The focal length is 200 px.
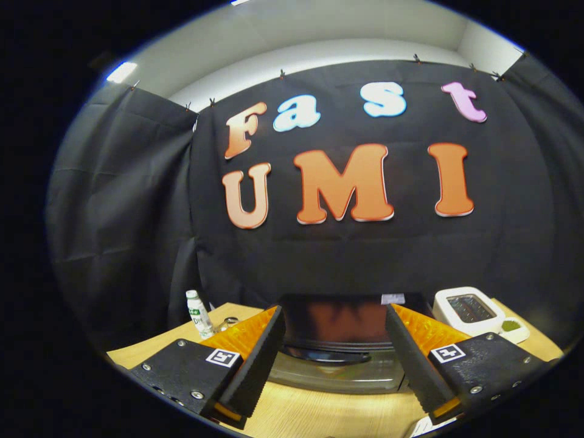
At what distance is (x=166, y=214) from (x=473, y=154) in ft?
4.521

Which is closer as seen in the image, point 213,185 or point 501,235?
point 501,235

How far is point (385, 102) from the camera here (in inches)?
23.33

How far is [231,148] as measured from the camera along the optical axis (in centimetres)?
90.6

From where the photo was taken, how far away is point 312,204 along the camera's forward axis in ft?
2.323

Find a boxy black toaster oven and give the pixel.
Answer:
[338,329]

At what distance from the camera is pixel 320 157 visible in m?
0.701

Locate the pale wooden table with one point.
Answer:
[325,413]

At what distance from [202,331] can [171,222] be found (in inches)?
27.01

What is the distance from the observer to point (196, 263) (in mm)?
957

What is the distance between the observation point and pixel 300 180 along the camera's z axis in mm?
733

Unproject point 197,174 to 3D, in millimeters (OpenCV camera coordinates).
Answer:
(-535, -278, 996)

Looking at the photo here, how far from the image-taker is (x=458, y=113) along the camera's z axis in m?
0.458

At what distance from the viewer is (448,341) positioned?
2.36 inches

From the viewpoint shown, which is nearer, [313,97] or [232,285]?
[313,97]

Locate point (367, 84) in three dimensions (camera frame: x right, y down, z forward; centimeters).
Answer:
(28.0, -67.5, 62.5)

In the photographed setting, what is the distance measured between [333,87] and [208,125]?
0.740 m

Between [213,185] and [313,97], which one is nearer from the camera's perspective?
[313,97]

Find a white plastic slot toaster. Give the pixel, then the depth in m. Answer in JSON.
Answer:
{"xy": [469, 309], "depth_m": 0.221}

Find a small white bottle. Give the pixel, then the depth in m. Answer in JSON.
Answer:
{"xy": [199, 314], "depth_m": 0.438}

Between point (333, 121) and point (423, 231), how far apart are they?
1.894 ft
